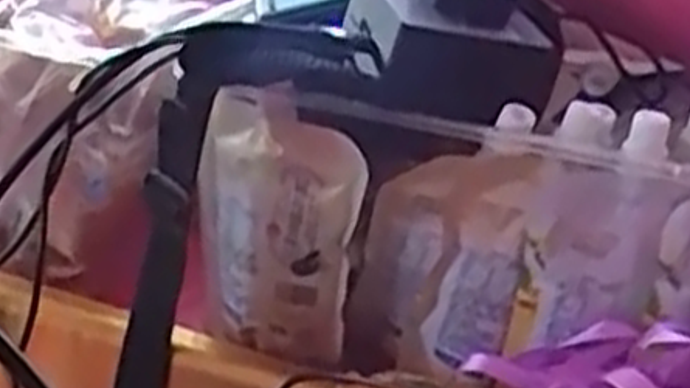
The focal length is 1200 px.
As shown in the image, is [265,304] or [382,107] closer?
[382,107]

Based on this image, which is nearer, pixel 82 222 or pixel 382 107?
pixel 382 107

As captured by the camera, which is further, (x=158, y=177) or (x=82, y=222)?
(x=82, y=222)

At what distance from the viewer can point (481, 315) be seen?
1.829 feet

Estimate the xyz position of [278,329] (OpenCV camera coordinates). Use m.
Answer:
(-0.033, 0.066, 0.585)

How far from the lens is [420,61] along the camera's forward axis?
0.531 m

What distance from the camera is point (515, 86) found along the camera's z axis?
53.4 centimetres

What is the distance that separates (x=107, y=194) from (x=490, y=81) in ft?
0.704

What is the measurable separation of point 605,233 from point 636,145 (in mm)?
43

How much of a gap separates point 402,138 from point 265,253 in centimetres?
8.7

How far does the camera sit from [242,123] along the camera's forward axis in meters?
0.566

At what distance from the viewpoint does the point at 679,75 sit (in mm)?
629

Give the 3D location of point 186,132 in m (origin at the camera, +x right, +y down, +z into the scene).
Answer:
(-0.070, -0.027, 0.528)

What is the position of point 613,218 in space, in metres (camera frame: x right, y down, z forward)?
(0.117, 0.011, 0.533)

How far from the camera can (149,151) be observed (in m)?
0.632

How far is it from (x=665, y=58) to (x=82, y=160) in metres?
0.304

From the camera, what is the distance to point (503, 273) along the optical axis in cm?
54.5

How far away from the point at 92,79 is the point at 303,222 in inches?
4.63

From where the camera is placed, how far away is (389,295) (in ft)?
1.941

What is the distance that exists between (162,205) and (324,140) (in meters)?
0.080

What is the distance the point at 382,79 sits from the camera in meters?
0.530
